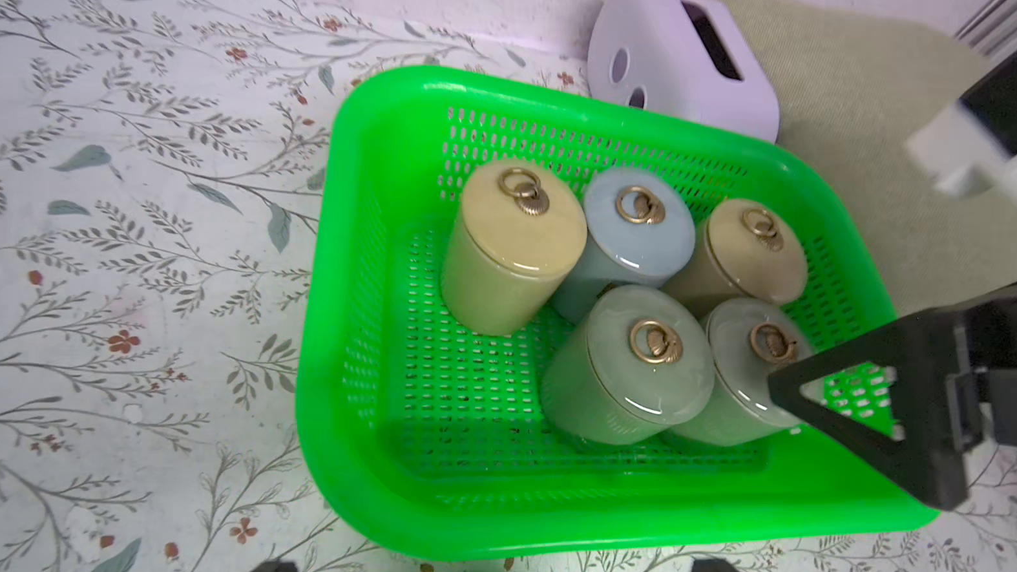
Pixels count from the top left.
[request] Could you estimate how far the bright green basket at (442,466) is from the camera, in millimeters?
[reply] 268 mm
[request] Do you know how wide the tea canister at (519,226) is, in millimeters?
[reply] 73 mm
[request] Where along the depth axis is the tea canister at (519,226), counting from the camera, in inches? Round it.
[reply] 10 in
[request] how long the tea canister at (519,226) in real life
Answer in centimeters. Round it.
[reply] 11 cm
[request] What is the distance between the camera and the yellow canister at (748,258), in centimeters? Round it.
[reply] 28 cm
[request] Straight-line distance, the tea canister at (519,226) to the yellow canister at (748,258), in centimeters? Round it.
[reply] 16 cm
